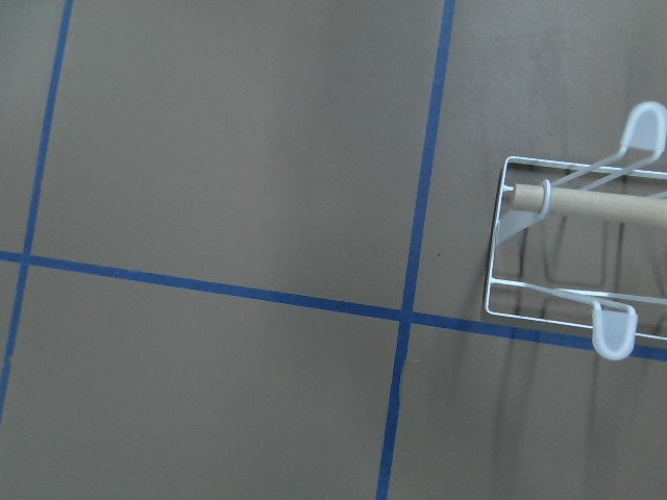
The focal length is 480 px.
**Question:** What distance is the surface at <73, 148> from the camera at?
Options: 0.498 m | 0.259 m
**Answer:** 0.498 m

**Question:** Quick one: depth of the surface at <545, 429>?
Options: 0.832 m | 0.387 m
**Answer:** 0.387 m

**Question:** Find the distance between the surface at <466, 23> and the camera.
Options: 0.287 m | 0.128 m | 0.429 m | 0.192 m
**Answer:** 0.429 m

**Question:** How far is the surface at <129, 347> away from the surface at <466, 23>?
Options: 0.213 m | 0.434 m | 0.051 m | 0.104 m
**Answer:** 0.434 m

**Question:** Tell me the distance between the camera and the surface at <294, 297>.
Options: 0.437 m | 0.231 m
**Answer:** 0.437 m

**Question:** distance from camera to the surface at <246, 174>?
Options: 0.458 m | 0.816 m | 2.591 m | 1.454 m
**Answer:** 0.458 m

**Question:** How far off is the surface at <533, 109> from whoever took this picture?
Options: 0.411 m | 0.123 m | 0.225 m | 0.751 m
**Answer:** 0.411 m

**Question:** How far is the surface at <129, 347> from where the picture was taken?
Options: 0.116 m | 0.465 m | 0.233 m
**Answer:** 0.465 m

